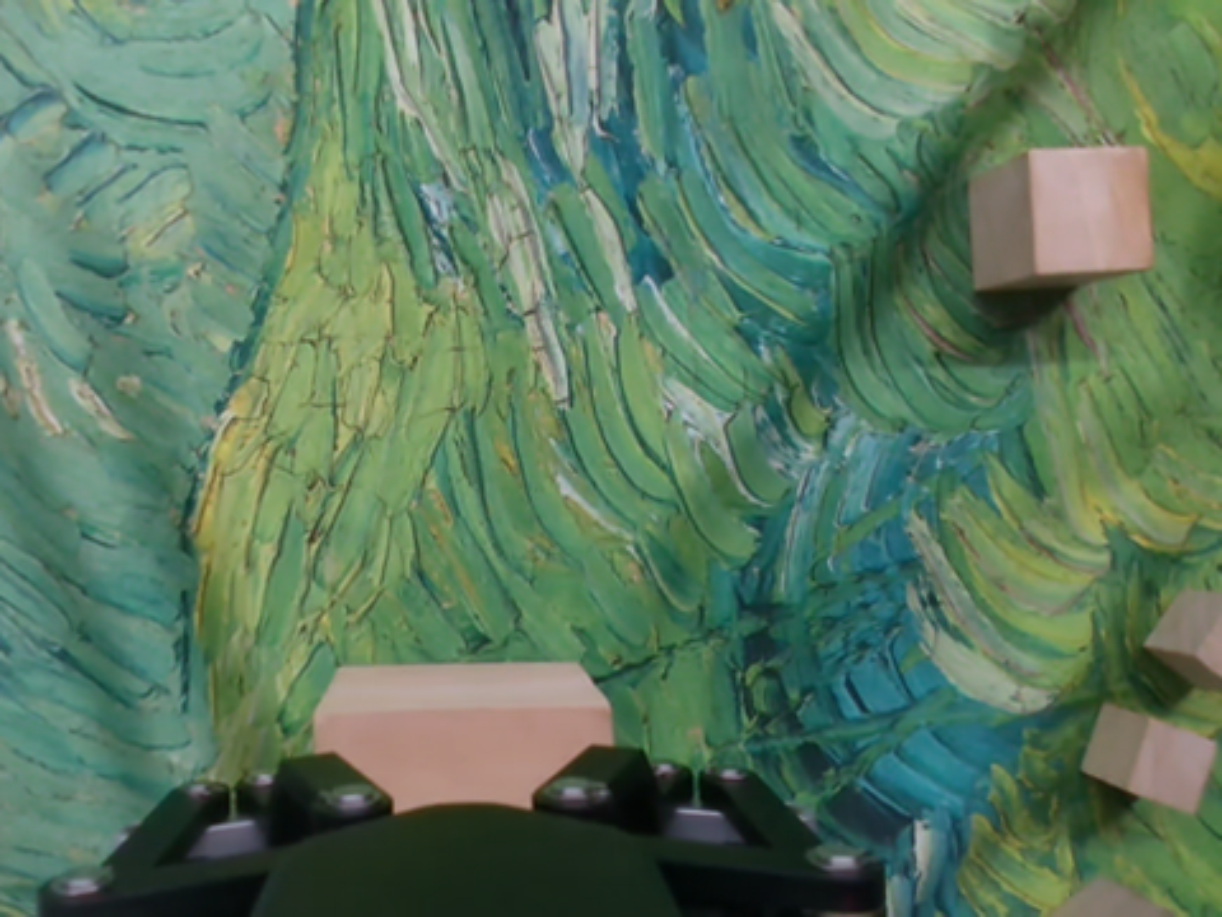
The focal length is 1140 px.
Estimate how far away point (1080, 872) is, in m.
0.31
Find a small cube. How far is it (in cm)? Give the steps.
Position in the image: (1151, 760)
Edge pixels: (1138, 793), (1162, 723)
Span in the image = sqrt((1162 - 1138)^2 + (793 - 723)^2) = 74 px
Physical span ≈ 1.9 cm
Distance = focal length * physical span / span in the image = 1140 * 1.9 / 74 = 29.3 cm
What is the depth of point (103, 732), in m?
0.28
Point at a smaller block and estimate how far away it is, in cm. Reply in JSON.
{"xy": [1220, 645], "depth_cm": 29.9}
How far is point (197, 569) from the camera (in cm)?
28.6
